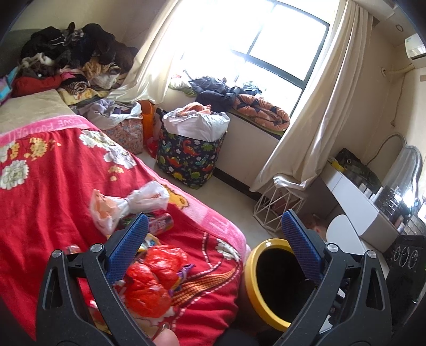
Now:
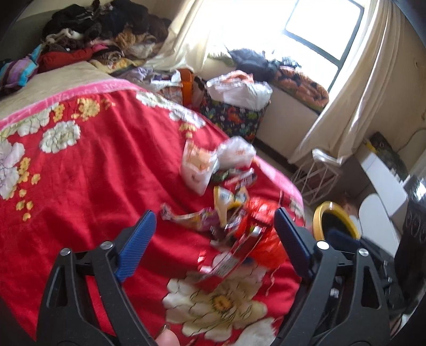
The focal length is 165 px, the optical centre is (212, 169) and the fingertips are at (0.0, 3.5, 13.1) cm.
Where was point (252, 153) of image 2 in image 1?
[166, 196]
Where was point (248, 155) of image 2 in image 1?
[162, 198]
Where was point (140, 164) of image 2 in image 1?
[61, 208]
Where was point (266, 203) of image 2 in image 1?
[163, 251]
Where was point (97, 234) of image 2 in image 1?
[26, 262]
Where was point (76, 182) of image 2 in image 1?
[18, 218]
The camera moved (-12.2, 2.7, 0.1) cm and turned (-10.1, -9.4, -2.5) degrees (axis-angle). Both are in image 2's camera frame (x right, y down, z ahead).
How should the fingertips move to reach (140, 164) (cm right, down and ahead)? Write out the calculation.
Match in image 1: (61, 208)
Lens distortion: too large to triangulate
Estimated depth ≈ 23.8 cm
Right of the camera ≈ -11.2 cm
Down from the camera ≈ -0.8 cm
From the fingertips = (right, down, depth) − fingertips = (-11.2, -0.8, 23.8) − (0.0, 3.5, 13.1) = (-11.2, -4.3, 10.7) cm
Between the fingers? no
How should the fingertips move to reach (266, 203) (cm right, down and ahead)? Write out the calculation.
Match in image 1: (163, 251)
Lens distortion: too large to triangulate
Estimated depth ≈ 23.8 cm
Right of the camera ≈ 8.2 cm
Down from the camera ≈ 5.1 cm
From the fingertips = (right, down, depth) − fingertips = (8.2, 5.1, 23.8) − (0.0, 3.5, 13.1) = (8.2, 1.6, 10.7) cm
Between the fingers? no
